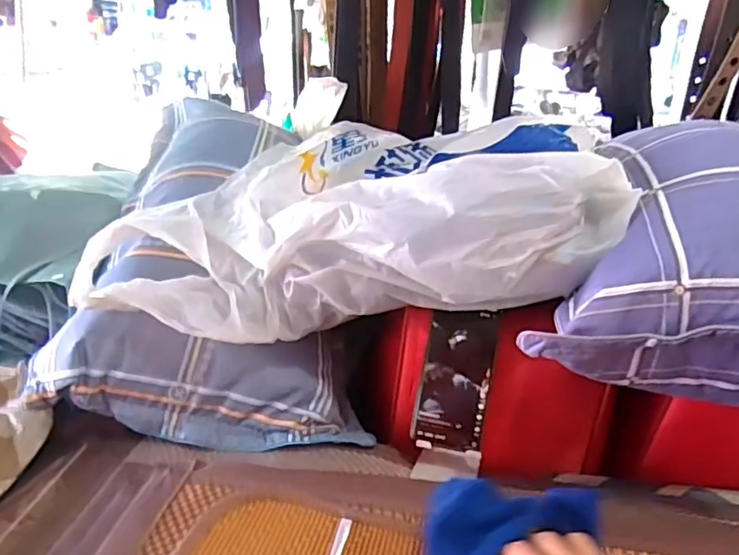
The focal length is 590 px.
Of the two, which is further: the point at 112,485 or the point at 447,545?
the point at 112,485

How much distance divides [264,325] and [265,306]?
20mm

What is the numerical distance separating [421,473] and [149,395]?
30.1cm

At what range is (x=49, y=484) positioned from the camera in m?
0.583

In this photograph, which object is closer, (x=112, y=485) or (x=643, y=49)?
(x=112, y=485)

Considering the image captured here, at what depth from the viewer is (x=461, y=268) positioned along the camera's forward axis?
0.532 meters

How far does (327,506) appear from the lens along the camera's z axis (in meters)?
0.517

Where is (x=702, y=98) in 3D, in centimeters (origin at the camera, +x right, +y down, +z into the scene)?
(59.4, -32.0, 104.6)

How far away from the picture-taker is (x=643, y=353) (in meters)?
0.497

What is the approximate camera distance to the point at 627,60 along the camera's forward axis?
1.015 metres

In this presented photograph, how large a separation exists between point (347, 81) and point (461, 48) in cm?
21.3

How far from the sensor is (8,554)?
51.6 cm

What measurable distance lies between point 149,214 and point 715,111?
0.974 m

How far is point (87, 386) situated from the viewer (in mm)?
617

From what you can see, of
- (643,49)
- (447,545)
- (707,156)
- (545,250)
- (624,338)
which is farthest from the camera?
(643,49)

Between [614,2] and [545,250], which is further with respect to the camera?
[614,2]

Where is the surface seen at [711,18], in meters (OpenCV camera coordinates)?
(0.603, -0.456, 1.032)

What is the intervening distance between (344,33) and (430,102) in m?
0.204

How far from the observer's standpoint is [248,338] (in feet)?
1.991

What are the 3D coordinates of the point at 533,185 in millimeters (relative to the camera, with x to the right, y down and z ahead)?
(147, -83, 524)

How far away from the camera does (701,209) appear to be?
530mm

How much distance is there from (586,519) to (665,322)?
17.5 cm

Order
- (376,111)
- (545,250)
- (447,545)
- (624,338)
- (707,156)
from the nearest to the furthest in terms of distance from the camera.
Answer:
(447,545), (624,338), (545,250), (707,156), (376,111)
